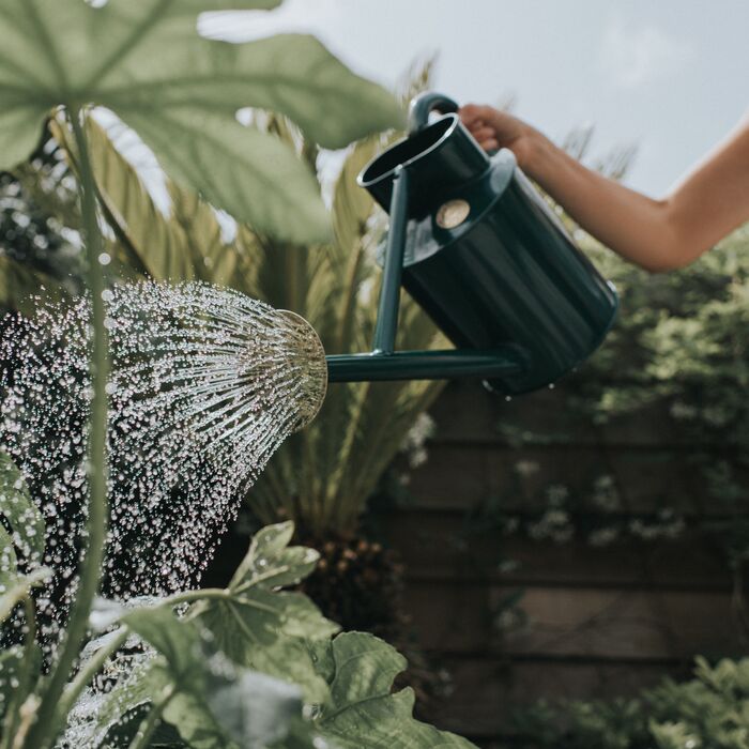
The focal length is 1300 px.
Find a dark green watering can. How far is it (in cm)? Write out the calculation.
Pixel: (475, 264)
Opposite edges: (411, 104), (539, 386)
Size in pixels = √((539 - 411)² + (386 - 104)²) = 310 px
Physical size ≈ 36.0 cm
Distance from the camera = focal length × physical size / size in pixels = 1300 × 36.0 / 310 = 151.0 cm
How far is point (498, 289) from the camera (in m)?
1.51
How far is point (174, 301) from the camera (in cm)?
127.8
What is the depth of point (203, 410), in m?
1.31
